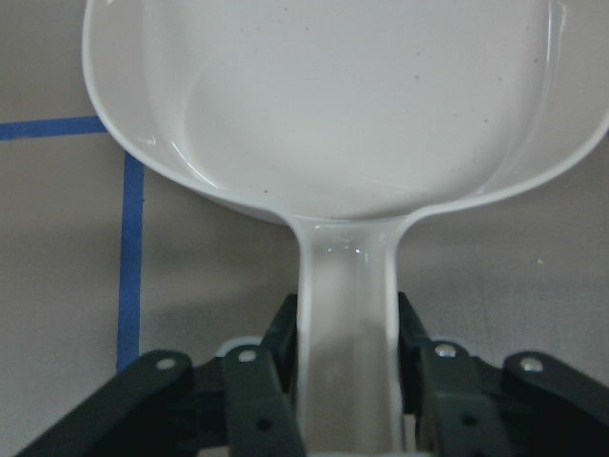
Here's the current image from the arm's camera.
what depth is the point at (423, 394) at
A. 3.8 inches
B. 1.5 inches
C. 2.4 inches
A
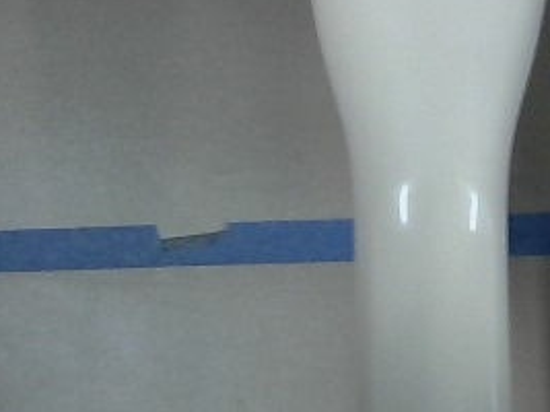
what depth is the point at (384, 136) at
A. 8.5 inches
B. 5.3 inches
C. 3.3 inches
B
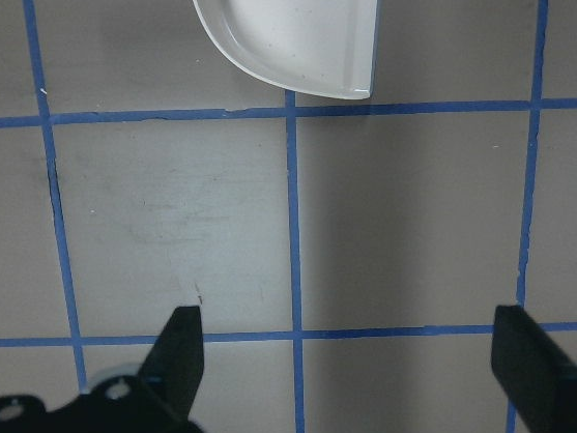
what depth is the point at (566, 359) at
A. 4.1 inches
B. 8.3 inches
A
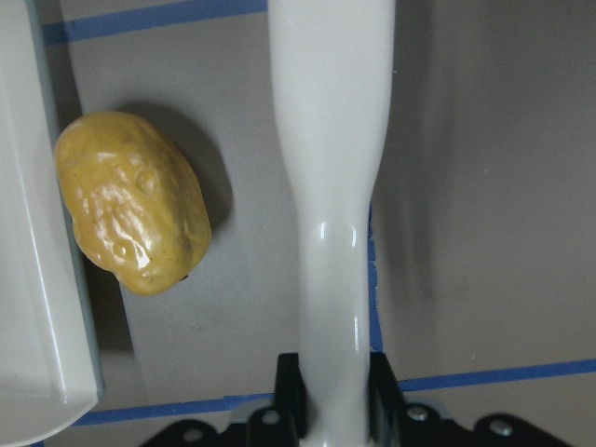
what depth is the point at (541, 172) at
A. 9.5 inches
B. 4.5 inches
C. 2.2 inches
A
